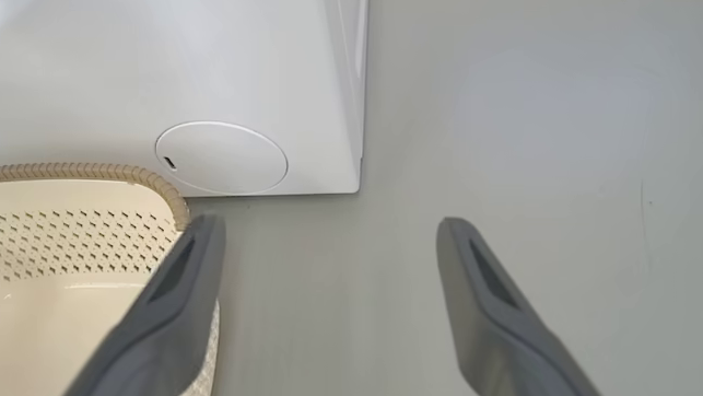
what's the gap in depth from the round cover near (221, 156) to the surface at (375, 27)
(Unit: inches)
5.7 inches.
what's the gap in depth from the surface at (234, 1) to the surface at (244, 385)
(Unit: inches)
4.6 inches.
distance from camera to the surface at (582, 105) (inches)?
18.8 inches.
How far is the round cover near (221, 156) away from the surface at (582, 105) (inches)?
12.3 inches.
So how far away from us is the surface at (699, 113) in this picture (inches)?
18.1 inches.
So how far away from us is the surface at (402, 252) in this picture (inches)?
16.8 inches.
From where this photo was taken, how far away is the surface at (368, 329) (inches)?
15.8 inches.
